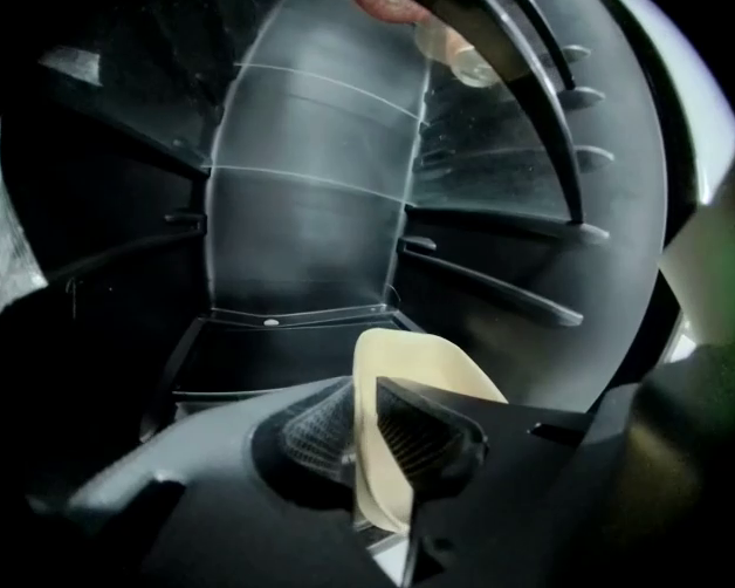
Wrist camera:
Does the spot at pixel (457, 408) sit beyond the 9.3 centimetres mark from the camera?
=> No.
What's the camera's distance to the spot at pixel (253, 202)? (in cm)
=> 19.9 centimetres.
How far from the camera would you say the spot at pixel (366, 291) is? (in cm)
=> 32.0 centimetres.
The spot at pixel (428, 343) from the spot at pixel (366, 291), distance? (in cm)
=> 17.1 centimetres.
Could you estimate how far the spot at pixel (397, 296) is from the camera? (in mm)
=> 318 millimetres.
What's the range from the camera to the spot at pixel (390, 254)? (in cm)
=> 31.1 centimetres.
